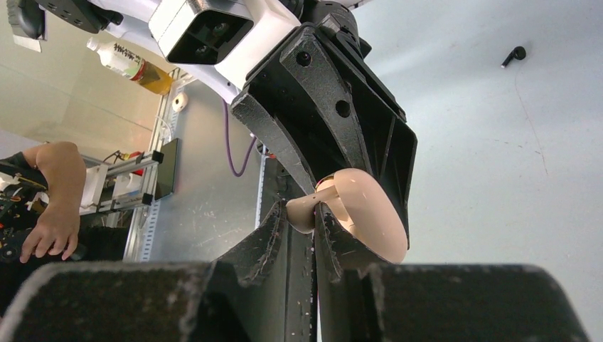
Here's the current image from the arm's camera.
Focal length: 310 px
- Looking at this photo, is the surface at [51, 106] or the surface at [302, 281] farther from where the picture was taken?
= surface at [51, 106]
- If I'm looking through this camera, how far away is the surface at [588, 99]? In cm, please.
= 35.4
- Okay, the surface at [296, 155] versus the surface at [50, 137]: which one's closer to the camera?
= surface at [296, 155]
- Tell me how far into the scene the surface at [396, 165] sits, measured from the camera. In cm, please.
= 19.1
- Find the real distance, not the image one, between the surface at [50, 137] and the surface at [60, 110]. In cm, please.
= 25.7
